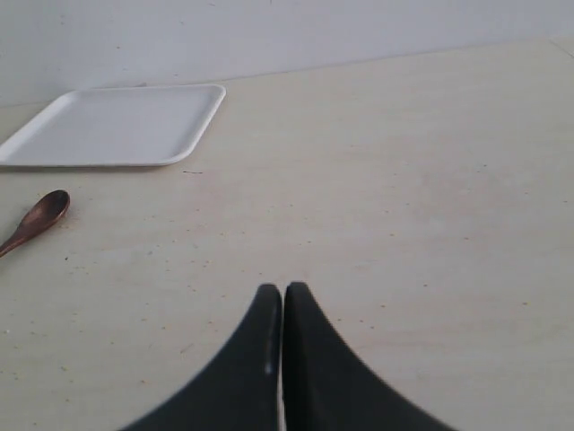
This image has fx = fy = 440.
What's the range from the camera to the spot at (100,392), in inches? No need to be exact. 11 inches
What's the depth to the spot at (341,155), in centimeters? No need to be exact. 46 centimeters
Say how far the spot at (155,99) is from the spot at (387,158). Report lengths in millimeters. 354 millimeters
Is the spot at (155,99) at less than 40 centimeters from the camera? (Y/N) N
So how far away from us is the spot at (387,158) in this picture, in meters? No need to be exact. 0.44 meters
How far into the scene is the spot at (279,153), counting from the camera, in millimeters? 476 millimeters
